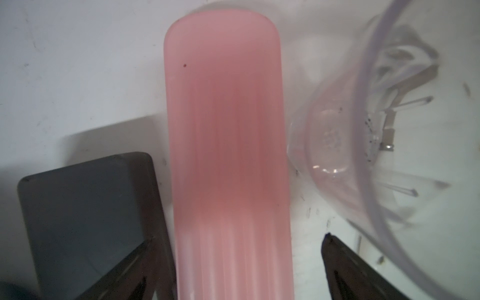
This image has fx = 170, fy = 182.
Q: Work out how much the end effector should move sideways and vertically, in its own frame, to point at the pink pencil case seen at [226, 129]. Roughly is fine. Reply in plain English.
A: The alignment correction needed for the pink pencil case seen at [226, 129] in the gripper frame is 1 cm to the left and 5 cm up.
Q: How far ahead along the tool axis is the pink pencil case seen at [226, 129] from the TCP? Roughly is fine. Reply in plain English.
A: Counting only the direction the gripper points, the pink pencil case seen at [226, 129] is ahead of the jaw tips by 3 cm.
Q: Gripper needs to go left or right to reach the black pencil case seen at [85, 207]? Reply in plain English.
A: In this image, the black pencil case seen at [85, 207] sits on the gripper's left.
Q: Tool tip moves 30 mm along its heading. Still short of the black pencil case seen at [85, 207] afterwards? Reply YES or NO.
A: NO.
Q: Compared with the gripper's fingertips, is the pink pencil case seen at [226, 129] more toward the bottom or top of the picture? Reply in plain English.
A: The pink pencil case seen at [226, 129] is closer to the top edge than the gripper's fingertips.
